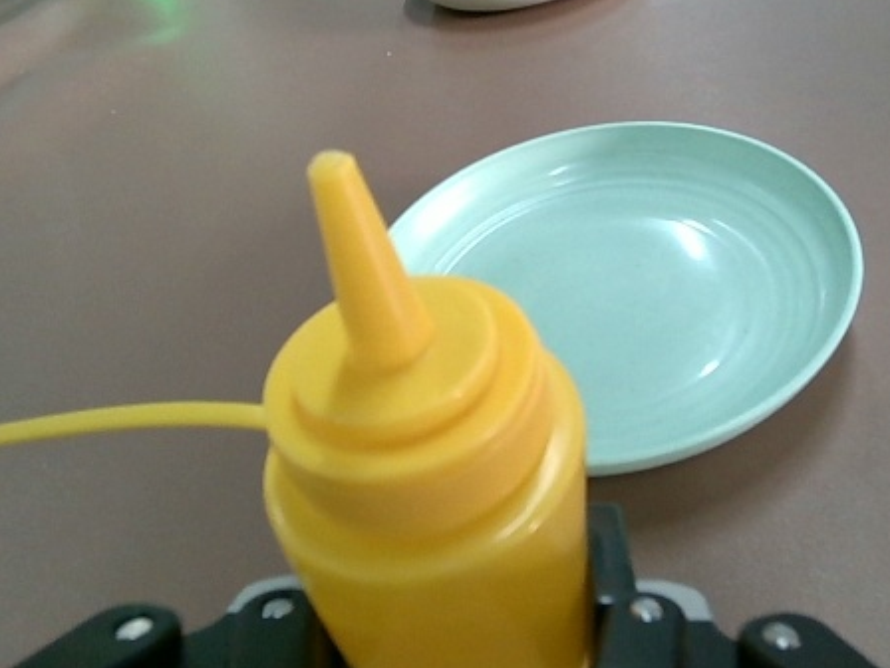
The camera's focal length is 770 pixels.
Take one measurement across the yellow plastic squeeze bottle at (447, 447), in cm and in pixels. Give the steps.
True span ~ 4.0 cm
Edge pixels: (271, 447), (583, 447)
Span in pixels = 583 - 271 = 312 px
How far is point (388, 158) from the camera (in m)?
0.453
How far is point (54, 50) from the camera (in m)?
0.725
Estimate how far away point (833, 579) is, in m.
0.219
